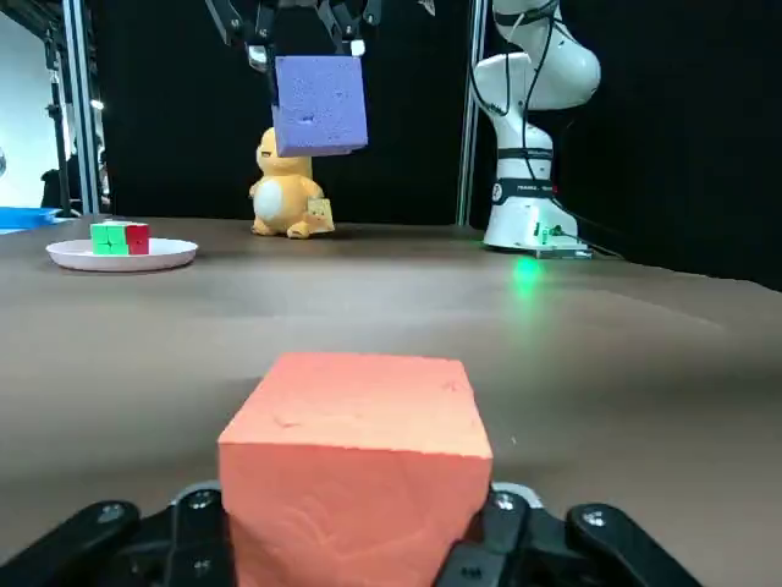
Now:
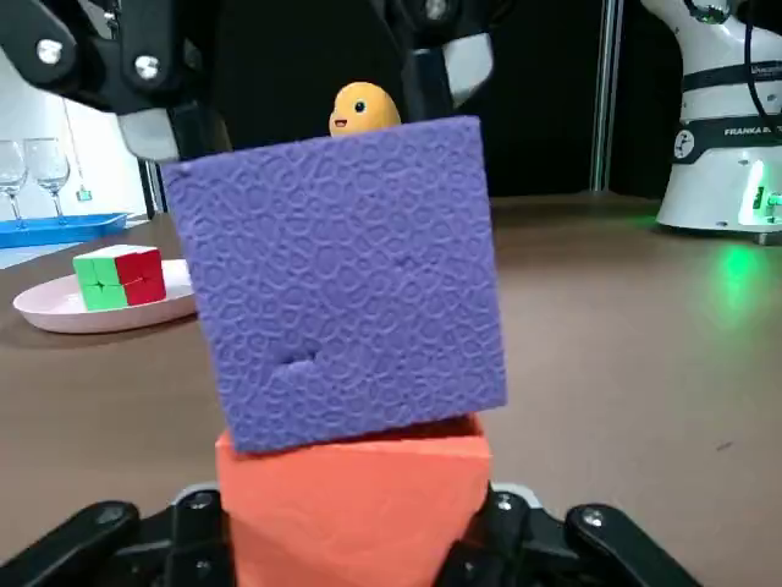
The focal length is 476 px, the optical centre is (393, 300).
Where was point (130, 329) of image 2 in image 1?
[134, 271]
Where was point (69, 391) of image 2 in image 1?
[121, 290]
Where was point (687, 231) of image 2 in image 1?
[499, 249]
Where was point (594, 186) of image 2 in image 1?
[458, 221]
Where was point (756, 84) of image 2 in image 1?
[533, 160]
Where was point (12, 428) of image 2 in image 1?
[104, 298]
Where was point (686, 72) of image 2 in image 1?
[498, 147]
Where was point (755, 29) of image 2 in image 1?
[535, 128]
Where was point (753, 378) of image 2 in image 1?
[478, 295]
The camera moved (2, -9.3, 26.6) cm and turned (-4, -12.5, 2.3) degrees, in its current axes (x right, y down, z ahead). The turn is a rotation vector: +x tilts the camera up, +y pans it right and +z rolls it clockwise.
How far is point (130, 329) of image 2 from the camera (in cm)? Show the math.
Same point in image 1: (134, 271)
Lens distortion: small
Without the rotation = (134, 271) rotated by (4, 12.5, -2.3) degrees = (254, 249)
Shift in x = 254 - 130 = 124 px
Pixels from centre = 254 - 393 = -139 px
Depth = (focal length * move right - pixels from centre * move ahead) / shift = (476 * 2 - (-139) * 26.6) / 124 = (952 - (-3697.4)) / 124 = 4649.4 / 124 = 37.5 cm
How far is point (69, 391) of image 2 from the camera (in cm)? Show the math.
Same point in image 1: (121, 290)
Lens distortion: small
Without the rotation = (121, 290) rotated by (4, 12.5, -2.3) degrees = (244, 267)
Shift in x = 244 - 69 = 175 px
Pixels from centre = 244 - 393 = -149 px
Depth = (focal length * move right - pixels from centre * move ahead) / shift = (476 * 2 - (-149) * 26.6) / 175 = (952 - (-3963.4)) / 175 = 4915.4 / 175 = 28.1 cm
